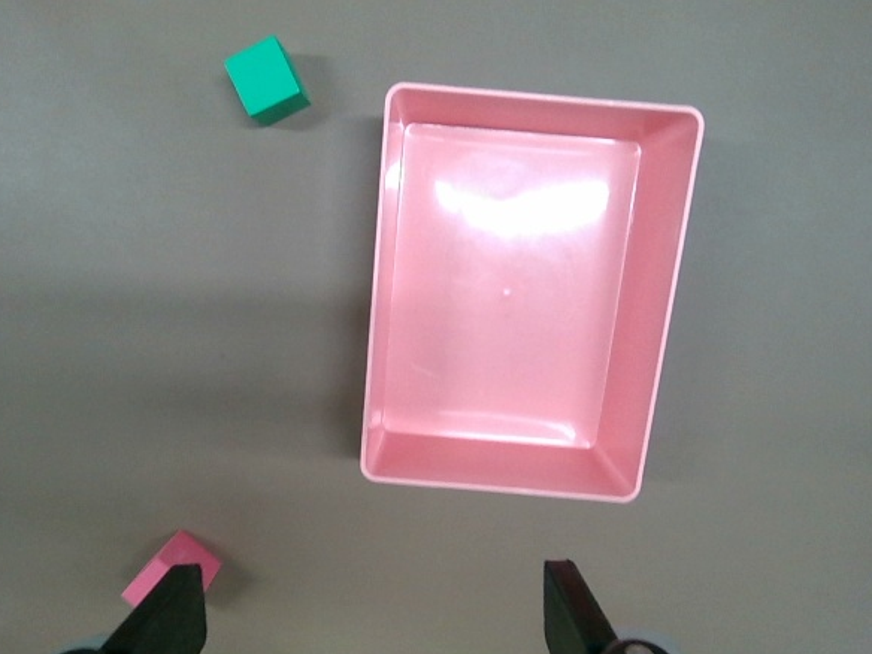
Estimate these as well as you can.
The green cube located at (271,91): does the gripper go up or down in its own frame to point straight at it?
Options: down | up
up
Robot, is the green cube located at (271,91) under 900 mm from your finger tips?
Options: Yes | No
Yes
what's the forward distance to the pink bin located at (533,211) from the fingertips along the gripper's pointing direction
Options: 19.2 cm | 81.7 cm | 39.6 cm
39.6 cm
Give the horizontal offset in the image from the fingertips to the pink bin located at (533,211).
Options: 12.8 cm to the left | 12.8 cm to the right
12.8 cm to the right
